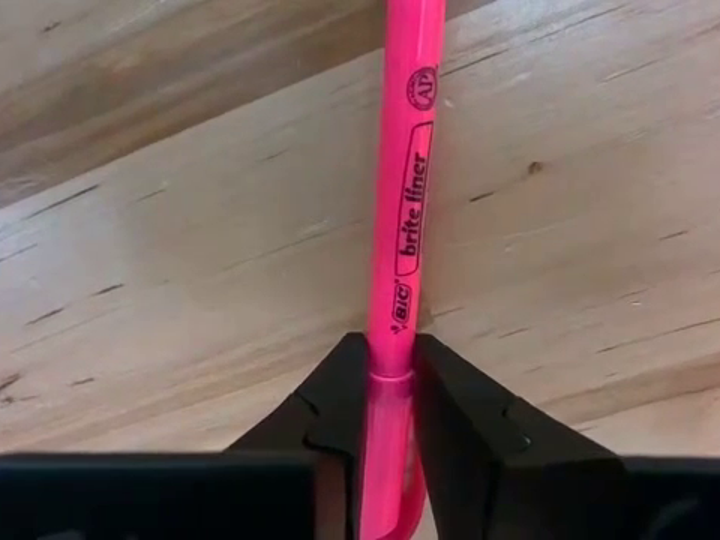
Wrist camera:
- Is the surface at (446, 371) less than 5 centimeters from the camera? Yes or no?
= no
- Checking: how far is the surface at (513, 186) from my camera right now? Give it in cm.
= 9.6
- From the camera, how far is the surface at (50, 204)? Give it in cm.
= 9.6
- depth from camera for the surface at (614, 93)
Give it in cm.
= 8.9
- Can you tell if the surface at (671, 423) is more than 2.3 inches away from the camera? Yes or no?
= yes
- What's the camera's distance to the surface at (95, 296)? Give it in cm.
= 10.5
